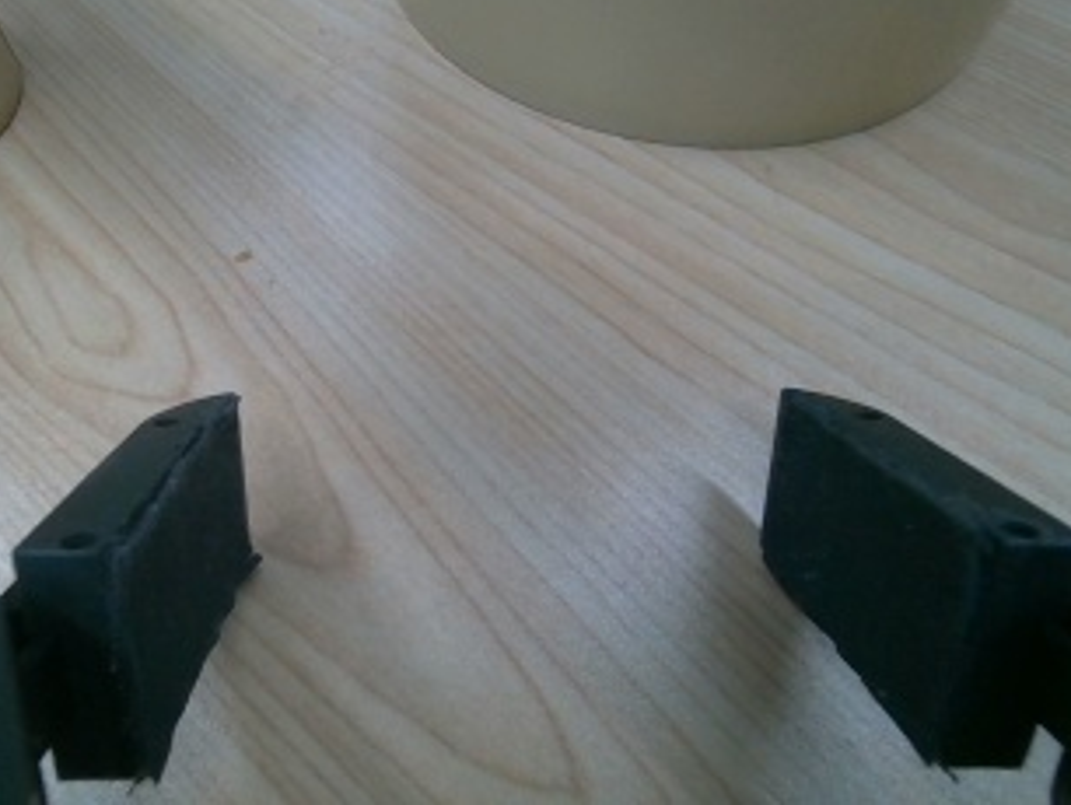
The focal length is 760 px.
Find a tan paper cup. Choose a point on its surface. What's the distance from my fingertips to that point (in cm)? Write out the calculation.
Where the fingertips would meet: pixel (503, 429), depth ~ 11.2 cm
Tan paper cup: pixel (673, 54), depth ~ 12.7 cm
Forward = object depth - fingertip depth = 12.7 - 11.2 = 1.5 cm
Right of the fingertips ~ 3.0 cm
Down from the fingertips ~ -6.2 cm
Straight-line distance = sqrt(forward**2 + right**2 + down**2) = sqrt(1.5**2 + 3.0**2 + (-6.2)**2) = 7.0 cm
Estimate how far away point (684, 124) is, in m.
0.138
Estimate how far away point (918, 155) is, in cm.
14.2
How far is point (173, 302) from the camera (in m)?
0.125
